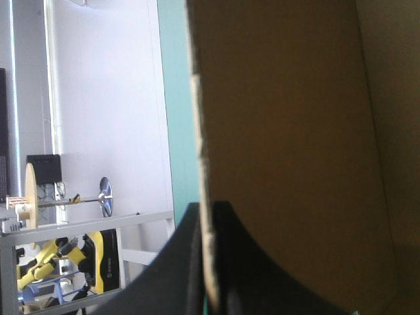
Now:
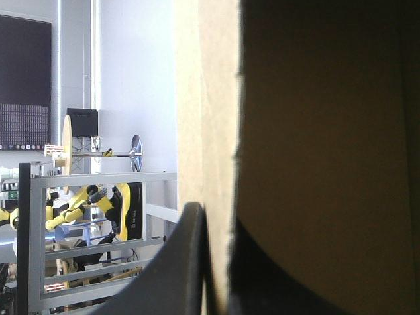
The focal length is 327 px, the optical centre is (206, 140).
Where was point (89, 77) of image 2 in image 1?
[49, 121]
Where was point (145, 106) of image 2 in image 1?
[112, 146]
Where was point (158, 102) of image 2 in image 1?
[126, 141]
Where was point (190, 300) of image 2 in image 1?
on the gripper
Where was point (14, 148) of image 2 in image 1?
out of view
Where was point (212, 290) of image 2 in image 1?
on the gripper
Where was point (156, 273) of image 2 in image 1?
on the gripper
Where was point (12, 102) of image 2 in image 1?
out of view
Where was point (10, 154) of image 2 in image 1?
out of view
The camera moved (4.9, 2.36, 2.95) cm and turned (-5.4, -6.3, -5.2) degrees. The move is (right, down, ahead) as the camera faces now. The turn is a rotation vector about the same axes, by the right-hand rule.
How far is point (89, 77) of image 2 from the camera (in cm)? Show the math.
Match in image 1: (49, 121)
Lens distortion: small
Without the rotation = (49, 121) rotated by (5.4, 6.3, 5.2) degrees = (93, 79)
Disparity in x = 93 − 89 = 4 px, too small to triangulate
Depth ≈ 435.9 cm
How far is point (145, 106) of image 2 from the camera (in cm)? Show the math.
Match in image 1: (112, 146)
Lens distortion: small
Without the rotation = (112, 146) rotated by (5.4, 6.3, 5.2) degrees = (151, 109)
Disparity in x = 151 − 145 = 6 px, too small to triangulate
Depth ≈ 294.0 cm
